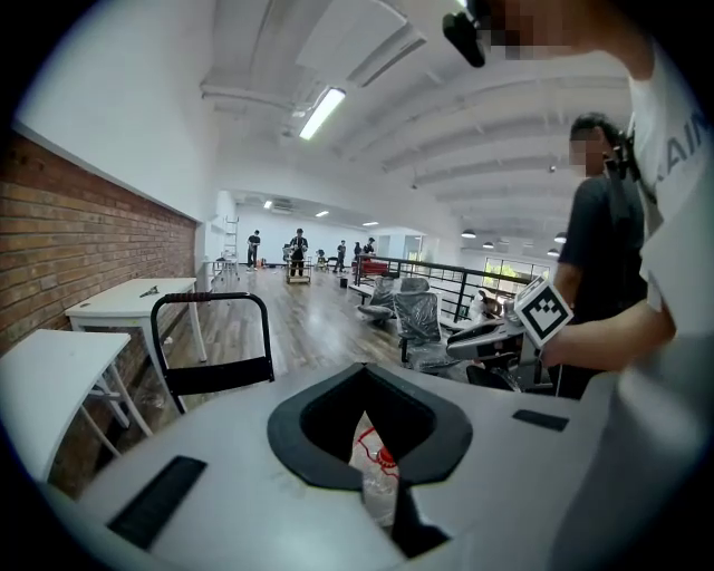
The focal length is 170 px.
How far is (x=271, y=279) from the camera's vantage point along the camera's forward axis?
186.90 inches

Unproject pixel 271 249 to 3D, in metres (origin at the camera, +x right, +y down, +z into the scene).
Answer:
(-2.937, -1.160, 5.224)

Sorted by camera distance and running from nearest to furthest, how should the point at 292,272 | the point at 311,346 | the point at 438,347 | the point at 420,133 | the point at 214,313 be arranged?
the point at 438,347 < the point at 311,346 < the point at 214,313 < the point at 420,133 < the point at 292,272

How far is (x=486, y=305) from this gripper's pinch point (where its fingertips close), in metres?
1.624

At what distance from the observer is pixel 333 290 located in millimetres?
4272

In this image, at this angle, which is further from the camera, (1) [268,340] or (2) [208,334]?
(2) [208,334]

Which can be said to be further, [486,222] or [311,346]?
[486,222]

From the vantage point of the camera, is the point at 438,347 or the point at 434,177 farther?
the point at 434,177

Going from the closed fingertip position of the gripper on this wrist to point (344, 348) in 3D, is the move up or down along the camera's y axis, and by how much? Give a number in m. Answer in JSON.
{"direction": "down", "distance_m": 0.656}

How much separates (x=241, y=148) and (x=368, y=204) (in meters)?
3.134

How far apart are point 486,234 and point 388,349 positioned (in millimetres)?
5644

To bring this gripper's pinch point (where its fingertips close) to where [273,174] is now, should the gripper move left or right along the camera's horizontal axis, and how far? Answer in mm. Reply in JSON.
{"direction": "left", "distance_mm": 1716}

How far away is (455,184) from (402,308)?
465.9cm

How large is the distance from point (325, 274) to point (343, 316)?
2904 mm

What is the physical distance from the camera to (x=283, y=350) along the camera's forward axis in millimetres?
1571

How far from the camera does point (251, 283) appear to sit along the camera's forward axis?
154.25 inches

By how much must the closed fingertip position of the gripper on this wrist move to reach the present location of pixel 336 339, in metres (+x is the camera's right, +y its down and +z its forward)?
(-0.282, 0.615, 1.836)

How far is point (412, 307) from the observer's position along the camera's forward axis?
1.692 meters

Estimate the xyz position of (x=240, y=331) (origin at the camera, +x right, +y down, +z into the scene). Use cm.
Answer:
(-142.7, 57.8, 174.1)

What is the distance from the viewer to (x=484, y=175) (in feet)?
10.953

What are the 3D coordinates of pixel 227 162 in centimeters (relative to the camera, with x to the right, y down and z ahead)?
(-248.6, -229.0, 226.6)

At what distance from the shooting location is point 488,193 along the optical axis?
391.7 centimetres

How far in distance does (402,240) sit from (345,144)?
3.036 meters

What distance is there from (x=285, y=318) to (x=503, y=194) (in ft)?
20.448

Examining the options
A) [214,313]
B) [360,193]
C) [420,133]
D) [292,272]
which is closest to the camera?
[214,313]

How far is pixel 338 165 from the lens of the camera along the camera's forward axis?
11.446ft

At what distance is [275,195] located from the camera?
2994mm
